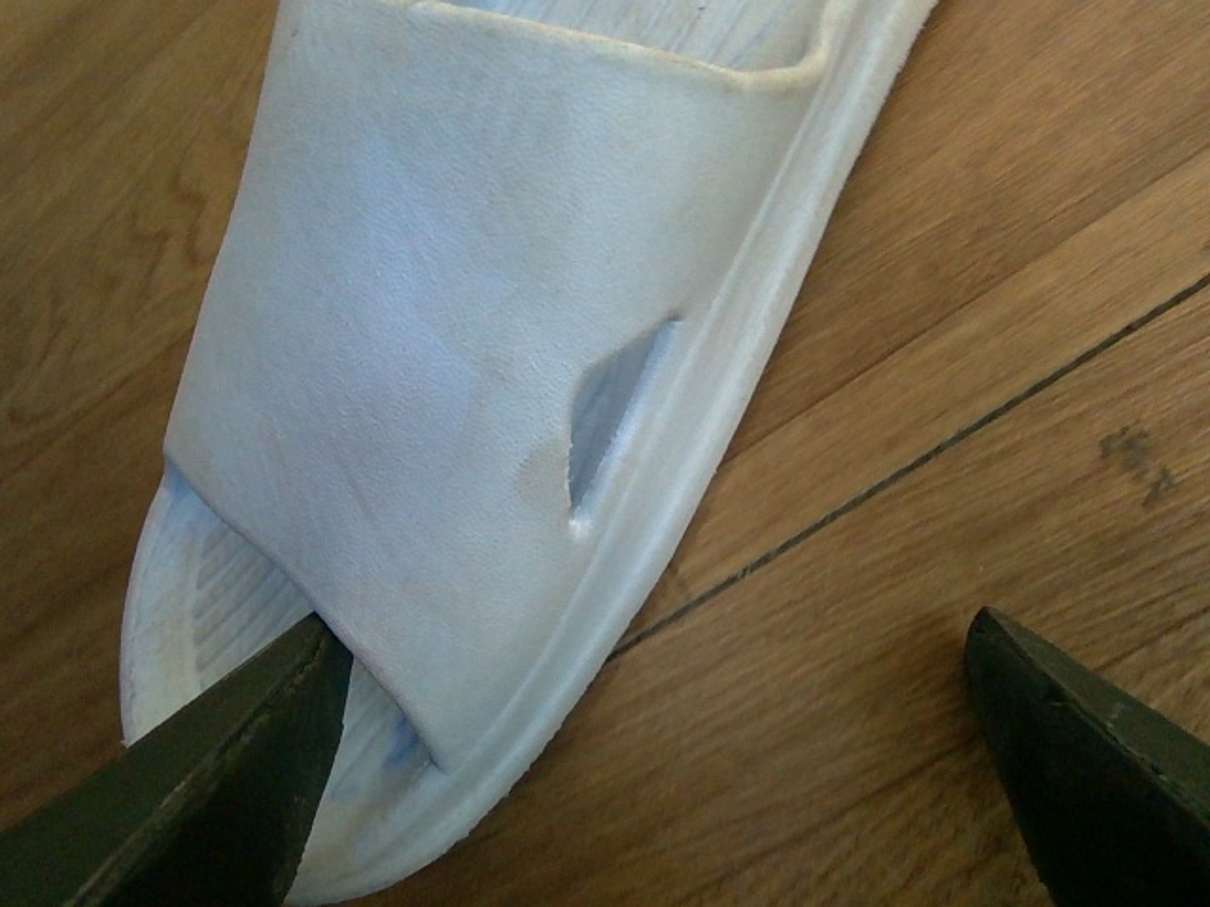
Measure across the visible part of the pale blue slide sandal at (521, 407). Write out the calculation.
True span ≈ 7.7 cm
Edges: (215, 264), (703, 492)
Span in the image = √((703 - 215)² + (492 - 264)²) = 539 px
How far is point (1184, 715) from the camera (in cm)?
9.5
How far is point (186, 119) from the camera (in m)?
0.211
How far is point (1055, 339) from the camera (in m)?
0.113
